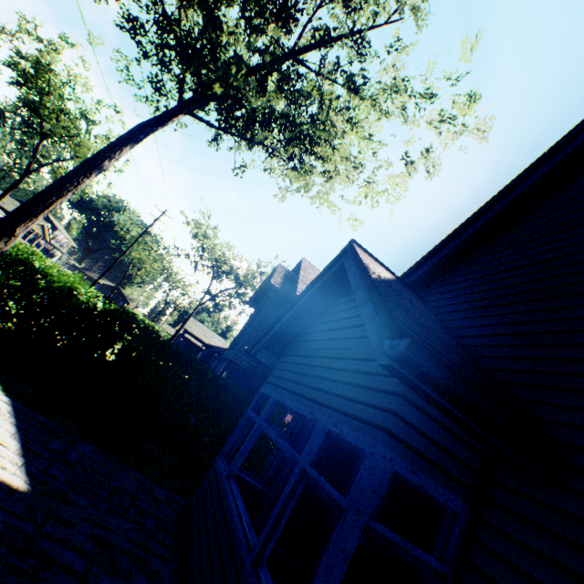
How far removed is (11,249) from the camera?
7590mm

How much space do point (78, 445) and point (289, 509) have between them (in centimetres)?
437

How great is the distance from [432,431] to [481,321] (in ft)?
6.63

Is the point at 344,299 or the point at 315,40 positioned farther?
the point at 315,40

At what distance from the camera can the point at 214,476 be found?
5172 mm

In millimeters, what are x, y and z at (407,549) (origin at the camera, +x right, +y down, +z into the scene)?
(927, 2071, 2346)

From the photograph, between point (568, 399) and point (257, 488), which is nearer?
point (568, 399)

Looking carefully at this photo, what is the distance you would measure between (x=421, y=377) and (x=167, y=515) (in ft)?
17.2

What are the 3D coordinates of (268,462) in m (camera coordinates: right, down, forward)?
(-0.51, 3.74, 6.41)

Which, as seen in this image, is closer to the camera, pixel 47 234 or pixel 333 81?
pixel 333 81

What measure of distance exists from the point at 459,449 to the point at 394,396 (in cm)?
79

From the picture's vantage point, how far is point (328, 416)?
11.0ft

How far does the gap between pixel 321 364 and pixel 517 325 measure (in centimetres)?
252

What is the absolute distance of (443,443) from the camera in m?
2.64

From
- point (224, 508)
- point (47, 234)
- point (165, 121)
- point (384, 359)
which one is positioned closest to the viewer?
point (384, 359)

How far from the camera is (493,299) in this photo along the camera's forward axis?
400 cm

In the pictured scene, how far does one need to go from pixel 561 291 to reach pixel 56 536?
618 cm

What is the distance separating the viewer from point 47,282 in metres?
8.52

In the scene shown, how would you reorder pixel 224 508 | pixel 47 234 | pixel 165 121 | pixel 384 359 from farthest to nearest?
pixel 47 234 → pixel 165 121 → pixel 224 508 → pixel 384 359

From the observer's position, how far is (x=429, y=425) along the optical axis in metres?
2.62

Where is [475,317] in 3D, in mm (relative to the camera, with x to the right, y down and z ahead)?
(2558, 349, 4062)

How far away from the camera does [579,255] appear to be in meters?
3.34

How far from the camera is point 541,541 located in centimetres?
213
